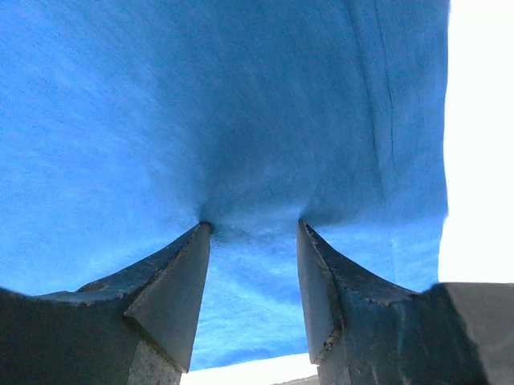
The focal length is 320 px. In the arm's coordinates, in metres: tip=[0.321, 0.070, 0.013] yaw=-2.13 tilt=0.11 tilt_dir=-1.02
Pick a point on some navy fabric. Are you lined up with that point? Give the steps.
Navy fabric: pixel (156, 116)
Going straight down, the gripper lands at: (252, 225)
Gap right in the image ≈ -0.030 m
Gap up in the image ≈ 0.061 m
Image right, in the arm's axes = (cos(yaw), sin(yaw)) = (cos(-2.13), sin(-2.13)) = (-0.531, -0.848)
Image up, in the arm's axes = (-sin(yaw), cos(yaw)) = (0.848, -0.531)
Move = gap right × image right + gap up × image up = -0.030 × (-0.531, -0.848) + 0.061 × (0.848, -0.531) = (0.068, -0.007) m
New position = tip + move = (0.321, 0.070) + (0.068, -0.007) = (0.389, 0.063) m
Length of the move = √(0.068² + (-0.007)²) = 0.068 m
Lined up (within 0.02 m)? 0.068 ≥ 0.02, so no
